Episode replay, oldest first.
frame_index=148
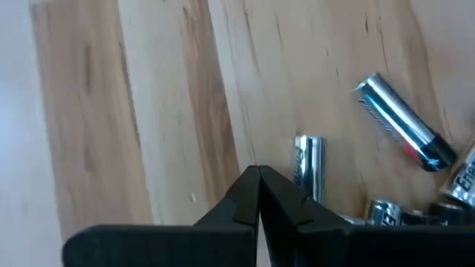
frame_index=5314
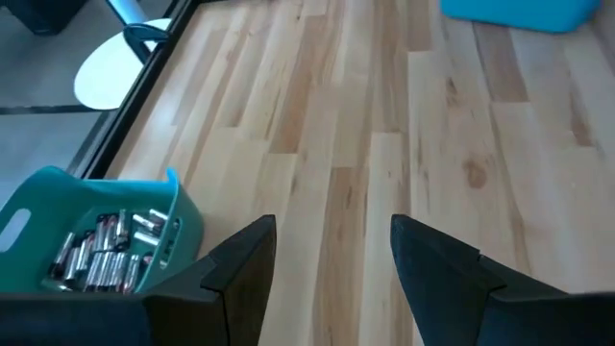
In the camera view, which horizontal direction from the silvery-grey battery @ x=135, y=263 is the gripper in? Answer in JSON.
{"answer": "right"}
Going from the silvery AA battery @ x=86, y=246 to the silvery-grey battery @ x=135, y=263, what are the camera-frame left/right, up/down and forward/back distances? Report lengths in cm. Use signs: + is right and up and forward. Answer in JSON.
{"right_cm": 7.1, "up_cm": -1.2, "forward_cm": -2.5}
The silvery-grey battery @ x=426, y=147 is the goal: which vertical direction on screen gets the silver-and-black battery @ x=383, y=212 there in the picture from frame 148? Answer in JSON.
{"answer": "up"}
